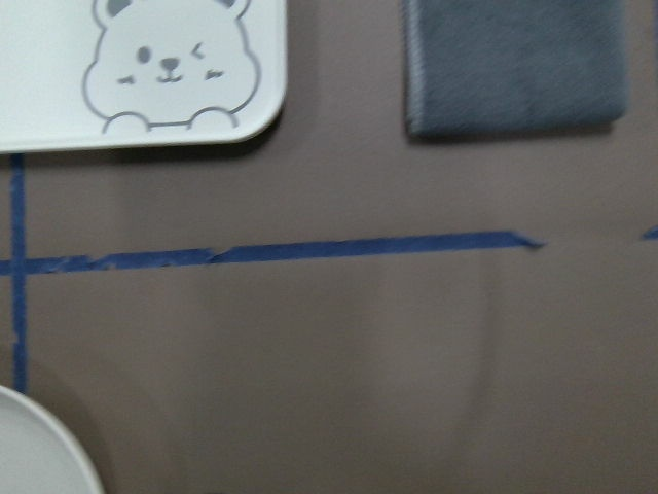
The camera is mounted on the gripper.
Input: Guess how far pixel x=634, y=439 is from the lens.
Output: ~0.272m
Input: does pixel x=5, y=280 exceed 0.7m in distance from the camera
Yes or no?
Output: No
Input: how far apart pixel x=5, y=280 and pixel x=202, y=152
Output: ~0.151m
